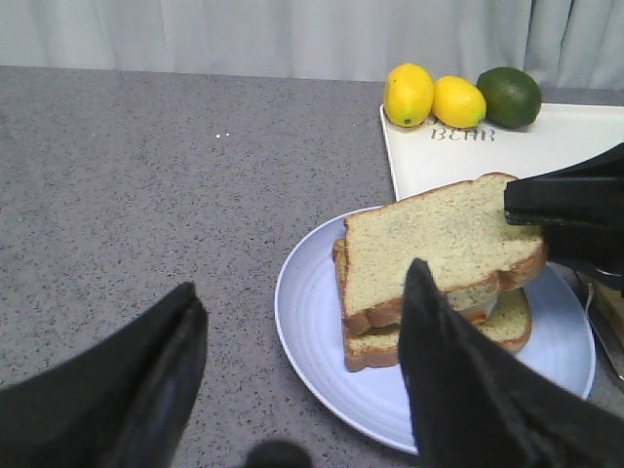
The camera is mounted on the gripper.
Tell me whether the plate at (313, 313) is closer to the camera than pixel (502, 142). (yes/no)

Yes.

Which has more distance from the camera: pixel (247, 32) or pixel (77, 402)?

Pixel (247, 32).

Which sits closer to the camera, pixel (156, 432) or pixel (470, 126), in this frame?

Pixel (156, 432).

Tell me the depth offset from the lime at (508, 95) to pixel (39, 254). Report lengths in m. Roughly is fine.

-0.16 meters.

